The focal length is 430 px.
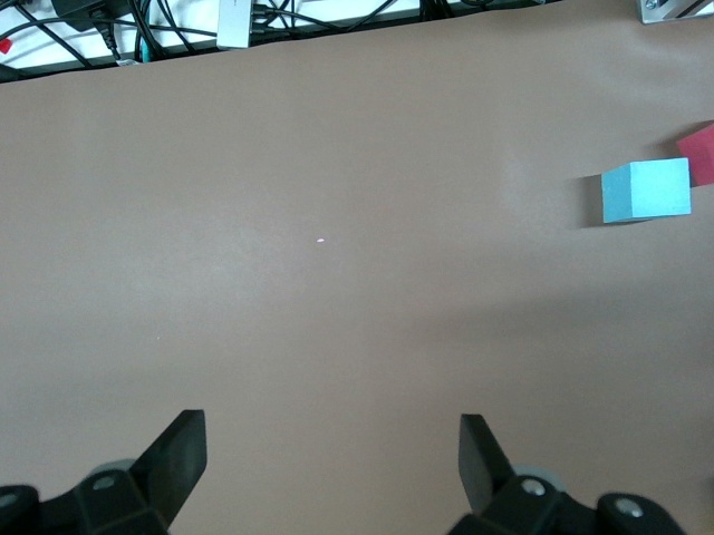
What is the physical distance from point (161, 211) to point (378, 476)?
1.383ft

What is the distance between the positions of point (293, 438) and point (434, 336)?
0.702ft

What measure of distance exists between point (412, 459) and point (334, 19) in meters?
0.549

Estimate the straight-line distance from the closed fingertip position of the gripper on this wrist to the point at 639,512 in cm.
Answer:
10.1

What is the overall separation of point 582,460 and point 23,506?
0.577 meters

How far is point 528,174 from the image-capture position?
51.4cm

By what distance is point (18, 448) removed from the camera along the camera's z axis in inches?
21.37

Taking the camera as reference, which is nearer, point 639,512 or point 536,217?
point 639,512

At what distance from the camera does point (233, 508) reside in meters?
0.537

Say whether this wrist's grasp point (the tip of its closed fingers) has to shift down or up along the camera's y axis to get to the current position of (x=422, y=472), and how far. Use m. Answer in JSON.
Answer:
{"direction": "down", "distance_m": 0.183}

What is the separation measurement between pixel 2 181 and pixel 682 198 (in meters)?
0.789

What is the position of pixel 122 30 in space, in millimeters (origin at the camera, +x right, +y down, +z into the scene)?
(-291, -295, 523)

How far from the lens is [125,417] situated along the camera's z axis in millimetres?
538

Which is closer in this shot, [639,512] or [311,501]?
[639,512]

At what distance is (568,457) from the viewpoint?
52.2 cm

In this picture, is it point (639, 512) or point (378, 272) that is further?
point (378, 272)

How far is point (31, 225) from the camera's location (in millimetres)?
534

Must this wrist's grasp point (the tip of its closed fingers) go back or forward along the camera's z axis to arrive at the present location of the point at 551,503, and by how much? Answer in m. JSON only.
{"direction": "back", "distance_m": 0.065}

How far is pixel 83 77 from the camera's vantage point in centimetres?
52.7

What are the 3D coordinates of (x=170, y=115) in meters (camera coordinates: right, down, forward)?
(-0.232, -0.192, 0.525)

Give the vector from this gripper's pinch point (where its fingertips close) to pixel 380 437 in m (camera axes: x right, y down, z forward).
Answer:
(0.035, 0.140, 0.364)

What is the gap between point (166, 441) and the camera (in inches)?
4.93

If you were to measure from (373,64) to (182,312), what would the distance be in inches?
14.98

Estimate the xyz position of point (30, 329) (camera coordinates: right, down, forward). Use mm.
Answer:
(-414, 72, 538)

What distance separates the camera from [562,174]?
513 millimetres
